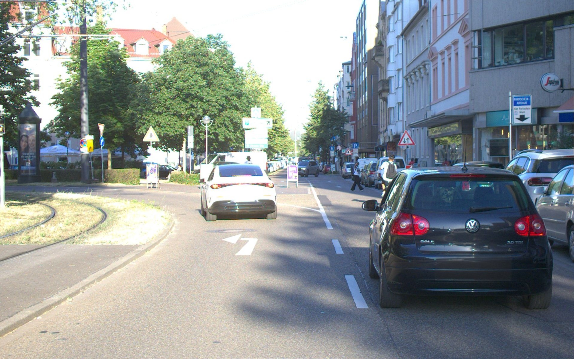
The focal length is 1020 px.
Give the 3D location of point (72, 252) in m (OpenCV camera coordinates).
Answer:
(-3.47, 1.25, 16.73)

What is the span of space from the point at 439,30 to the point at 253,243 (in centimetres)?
5080

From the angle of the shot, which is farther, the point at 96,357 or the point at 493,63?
the point at 493,63

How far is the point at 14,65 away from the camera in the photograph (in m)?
71.1

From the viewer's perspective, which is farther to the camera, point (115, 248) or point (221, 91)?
point (221, 91)

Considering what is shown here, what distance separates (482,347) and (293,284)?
14.7 ft

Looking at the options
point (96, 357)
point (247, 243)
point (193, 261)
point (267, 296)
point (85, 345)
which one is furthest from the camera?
point (247, 243)

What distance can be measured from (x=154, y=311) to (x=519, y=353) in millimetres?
4016

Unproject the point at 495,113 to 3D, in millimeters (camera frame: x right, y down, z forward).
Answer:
(9933, -2914, 48263)

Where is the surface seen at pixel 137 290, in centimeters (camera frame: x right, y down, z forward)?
(-178, 137, 1237)

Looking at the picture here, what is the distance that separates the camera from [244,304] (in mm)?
11141

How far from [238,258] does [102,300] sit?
15.9ft

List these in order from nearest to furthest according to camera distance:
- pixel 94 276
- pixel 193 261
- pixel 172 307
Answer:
pixel 172 307, pixel 94 276, pixel 193 261

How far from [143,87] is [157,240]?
51.6 meters

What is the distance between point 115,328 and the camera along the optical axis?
9.48m

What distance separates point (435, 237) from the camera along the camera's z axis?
9694mm

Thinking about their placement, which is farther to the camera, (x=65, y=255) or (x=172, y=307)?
(x=65, y=255)

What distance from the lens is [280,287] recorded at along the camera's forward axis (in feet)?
40.6

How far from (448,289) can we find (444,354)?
4.73 feet

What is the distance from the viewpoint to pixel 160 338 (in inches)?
353

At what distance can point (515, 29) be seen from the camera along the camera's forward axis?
49.4 meters

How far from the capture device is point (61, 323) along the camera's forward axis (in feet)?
32.0

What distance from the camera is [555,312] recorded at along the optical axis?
992cm
